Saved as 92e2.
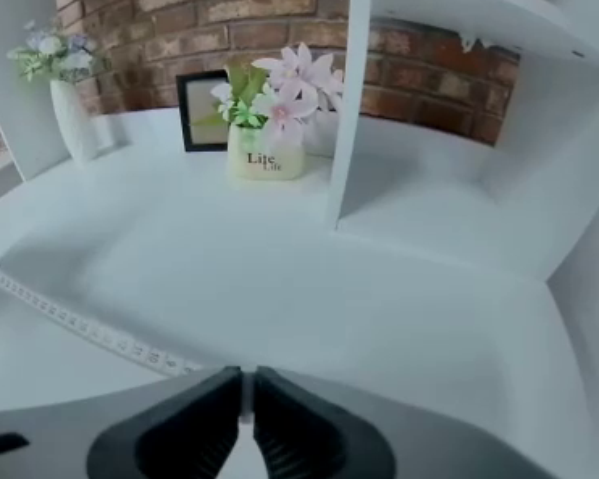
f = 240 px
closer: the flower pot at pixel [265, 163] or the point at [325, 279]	The point at [325, 279].
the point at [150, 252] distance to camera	222 mm.
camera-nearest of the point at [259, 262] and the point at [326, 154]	The point at [259, 262].
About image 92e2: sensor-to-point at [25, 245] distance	203 mm.
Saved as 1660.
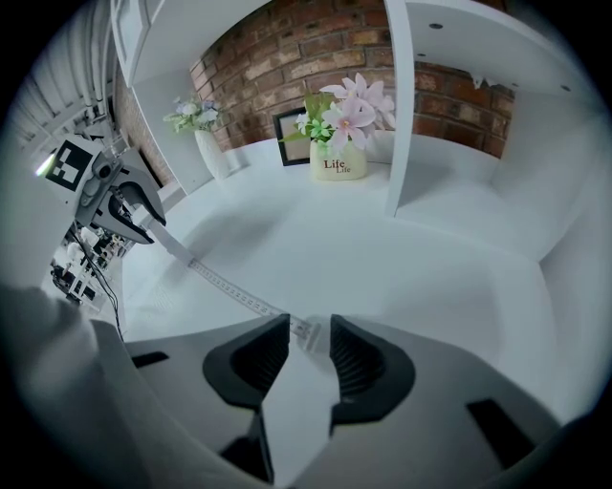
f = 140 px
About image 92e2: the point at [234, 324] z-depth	174 mm.
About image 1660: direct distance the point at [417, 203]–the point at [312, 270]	172 mm.
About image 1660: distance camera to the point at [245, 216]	247 mm.
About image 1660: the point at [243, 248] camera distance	191 mm.
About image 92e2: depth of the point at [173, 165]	392 mm.
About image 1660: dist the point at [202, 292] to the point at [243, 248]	79 mm.
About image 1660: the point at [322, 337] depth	105 mm.
